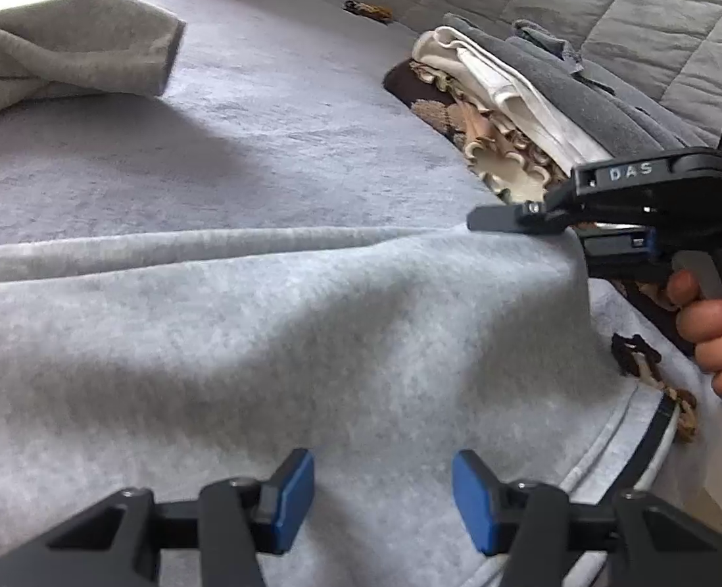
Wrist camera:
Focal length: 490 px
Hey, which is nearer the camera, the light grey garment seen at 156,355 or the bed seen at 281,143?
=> light grey garment
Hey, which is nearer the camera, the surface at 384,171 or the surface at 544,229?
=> surface at 544,229
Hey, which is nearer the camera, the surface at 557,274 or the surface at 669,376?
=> surface at 557,274
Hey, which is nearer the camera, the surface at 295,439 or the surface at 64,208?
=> surface at 295,439
